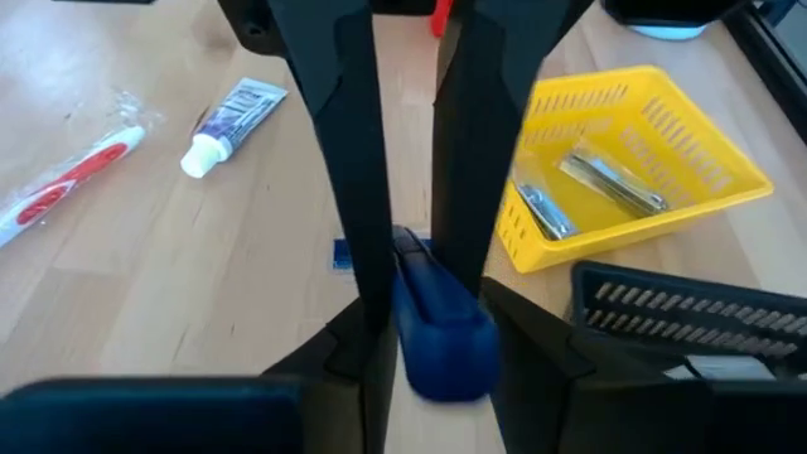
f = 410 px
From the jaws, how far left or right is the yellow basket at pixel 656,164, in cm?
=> 17.0 right
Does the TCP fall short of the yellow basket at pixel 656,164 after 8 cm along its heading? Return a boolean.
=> True
